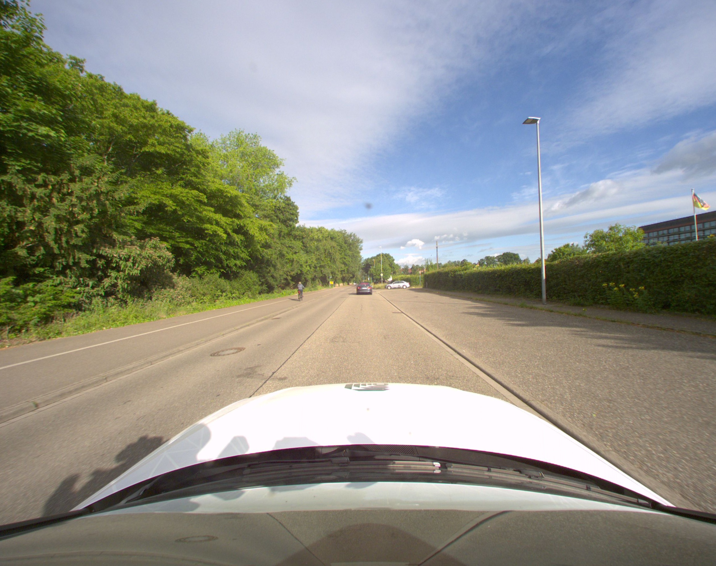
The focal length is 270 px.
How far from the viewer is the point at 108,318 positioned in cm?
987

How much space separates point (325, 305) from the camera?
1943 cm

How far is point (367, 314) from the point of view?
13.1m

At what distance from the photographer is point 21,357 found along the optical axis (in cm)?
618

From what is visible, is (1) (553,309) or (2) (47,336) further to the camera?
(1) (553,309)

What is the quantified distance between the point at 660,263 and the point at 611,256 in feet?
6.06

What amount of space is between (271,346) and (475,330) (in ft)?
19.1

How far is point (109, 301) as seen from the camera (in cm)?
1174

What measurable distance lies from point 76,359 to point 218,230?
10722 mm

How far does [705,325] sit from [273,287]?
29.9 meters

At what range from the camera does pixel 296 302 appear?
22941 millimetres

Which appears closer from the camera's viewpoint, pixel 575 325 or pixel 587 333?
pixel 587 333

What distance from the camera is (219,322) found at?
11.6 meters

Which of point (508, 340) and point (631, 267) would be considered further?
point (631, 267)

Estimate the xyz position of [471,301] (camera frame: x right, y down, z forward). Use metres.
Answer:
(6.83, 1.24, 16.92)

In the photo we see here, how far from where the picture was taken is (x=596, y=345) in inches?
218

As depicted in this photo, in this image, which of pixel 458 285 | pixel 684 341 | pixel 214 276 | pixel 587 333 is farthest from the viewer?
pixel 458 285

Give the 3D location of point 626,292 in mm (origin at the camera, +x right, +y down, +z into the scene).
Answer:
(9331, 388, 9495)

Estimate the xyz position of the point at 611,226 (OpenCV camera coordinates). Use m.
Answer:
(11.32, -2.45, 12.19)

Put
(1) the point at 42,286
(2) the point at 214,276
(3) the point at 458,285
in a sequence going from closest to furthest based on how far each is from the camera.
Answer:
(1) the point at 42,286 → (2) the point at 214,276 → (3) the point at 458,285

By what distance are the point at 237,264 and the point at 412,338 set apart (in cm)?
1662

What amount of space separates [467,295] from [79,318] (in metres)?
21.0

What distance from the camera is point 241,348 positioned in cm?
695
